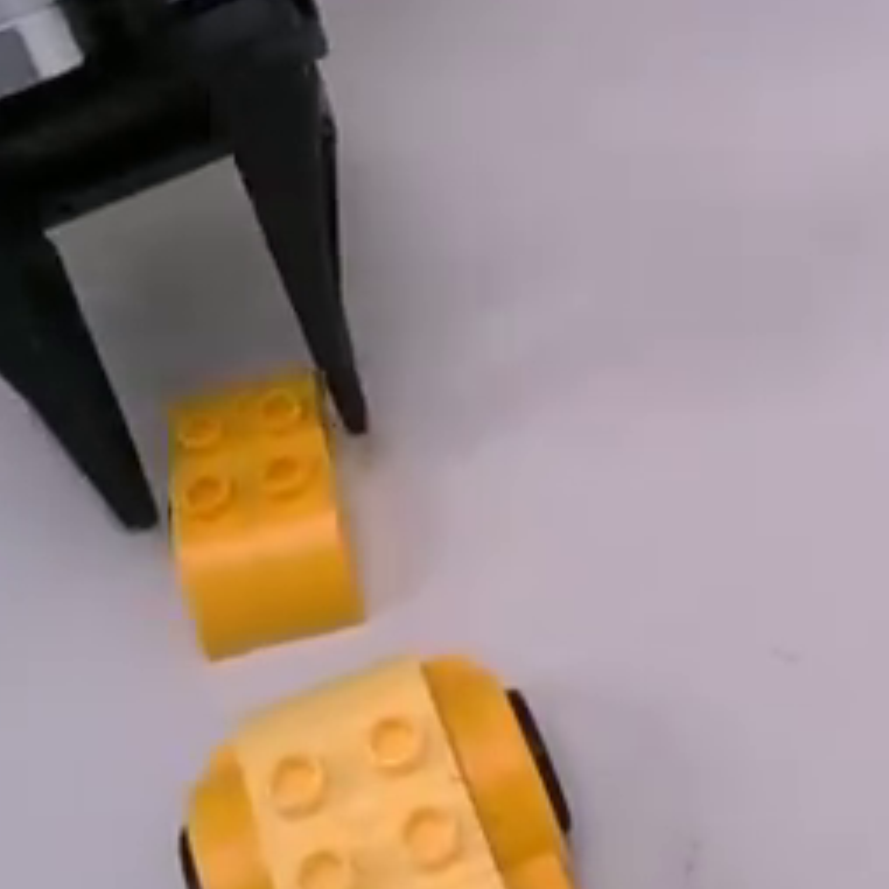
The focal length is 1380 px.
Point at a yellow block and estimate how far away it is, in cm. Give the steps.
Position in the image: (264, 561)
Endpoints: (174, 532), (339, 500)
Span in the image = √((339 − 174)² + (532 − 500)²) = 168 px
Actual span ≈ 3.2 cm
Depth = focal length × actual span / span in the image = 1380 × 3.2 / 168 = 26.3 cm
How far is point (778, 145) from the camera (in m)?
0.351
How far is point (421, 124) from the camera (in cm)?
36.6
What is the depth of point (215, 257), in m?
0.342
